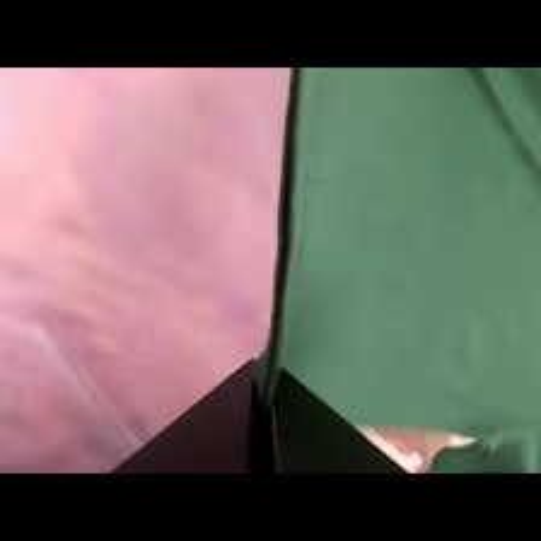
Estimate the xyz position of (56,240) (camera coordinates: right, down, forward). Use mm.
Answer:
(-69, -14, 203)

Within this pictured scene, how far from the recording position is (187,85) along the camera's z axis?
0.20 meters

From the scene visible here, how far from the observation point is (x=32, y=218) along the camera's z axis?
0.640 ft

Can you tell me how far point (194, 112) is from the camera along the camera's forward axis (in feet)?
0.69

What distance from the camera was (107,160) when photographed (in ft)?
0.65

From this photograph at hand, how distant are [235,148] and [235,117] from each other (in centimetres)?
1.3

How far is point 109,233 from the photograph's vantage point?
214 millimetres

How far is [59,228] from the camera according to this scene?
0.20 metres

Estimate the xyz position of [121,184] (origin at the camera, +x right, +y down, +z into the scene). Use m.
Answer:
(-0.047, -0.034, 0.207)

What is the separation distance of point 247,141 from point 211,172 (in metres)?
0.02

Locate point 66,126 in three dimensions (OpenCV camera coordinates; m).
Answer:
(-0.060, -0.049, 0.187)

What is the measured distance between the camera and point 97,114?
18.9 cm

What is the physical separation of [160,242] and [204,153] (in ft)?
0.13

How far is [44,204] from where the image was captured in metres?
0.20

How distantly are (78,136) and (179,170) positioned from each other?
4.2 centimetres

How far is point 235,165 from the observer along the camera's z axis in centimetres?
23.4

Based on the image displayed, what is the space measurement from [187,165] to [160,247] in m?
0.03

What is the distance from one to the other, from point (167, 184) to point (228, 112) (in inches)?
1.40
